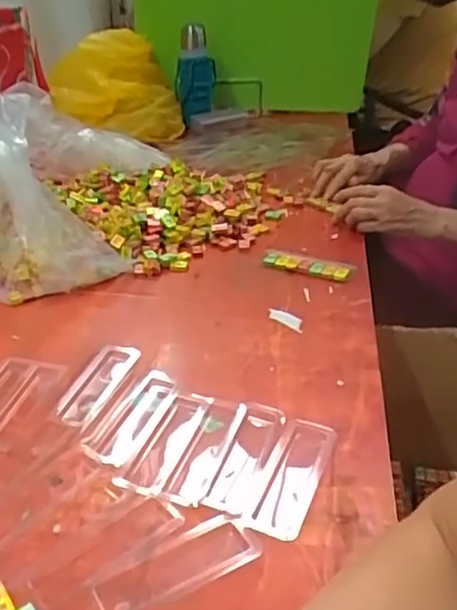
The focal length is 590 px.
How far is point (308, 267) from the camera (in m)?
0.841
